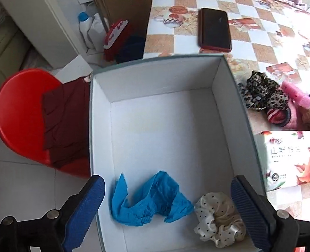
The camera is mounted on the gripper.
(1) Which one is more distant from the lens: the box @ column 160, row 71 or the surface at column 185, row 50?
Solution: The surface at column 185, row 50
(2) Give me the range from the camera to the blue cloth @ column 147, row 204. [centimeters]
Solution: 24.4 centimeters
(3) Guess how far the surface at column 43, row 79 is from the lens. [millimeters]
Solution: 537 millimeters
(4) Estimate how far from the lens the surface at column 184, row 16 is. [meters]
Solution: 0.407 meters
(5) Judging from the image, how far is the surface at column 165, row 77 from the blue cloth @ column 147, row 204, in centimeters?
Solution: 20.2 centimeters
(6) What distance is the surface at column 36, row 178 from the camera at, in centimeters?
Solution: 86.3 centimeters
